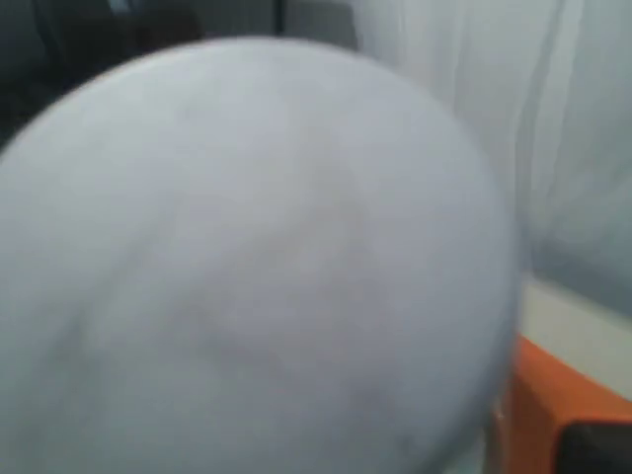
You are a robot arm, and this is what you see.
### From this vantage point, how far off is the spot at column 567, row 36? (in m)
~0.523 metres

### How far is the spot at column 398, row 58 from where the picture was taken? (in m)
~0.713 metres

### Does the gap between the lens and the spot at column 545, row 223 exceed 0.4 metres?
yes

